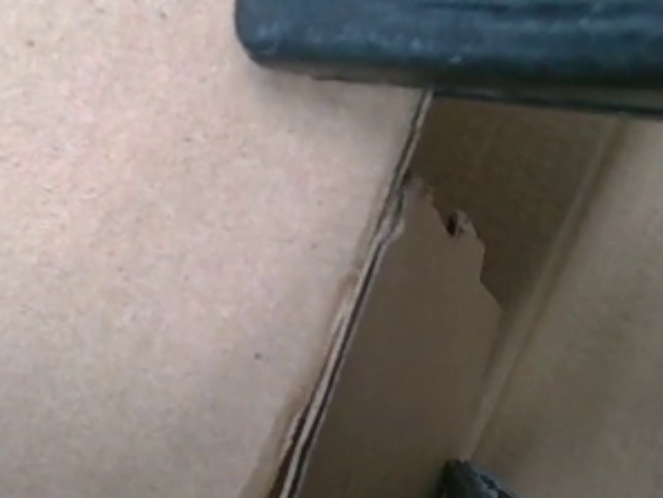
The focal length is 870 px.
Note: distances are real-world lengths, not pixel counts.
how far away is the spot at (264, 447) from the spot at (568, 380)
106 millimeters
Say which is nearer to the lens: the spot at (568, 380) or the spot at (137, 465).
the spot at (137, 465)
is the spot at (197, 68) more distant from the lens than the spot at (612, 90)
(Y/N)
Y
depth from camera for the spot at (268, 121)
67 millimeters
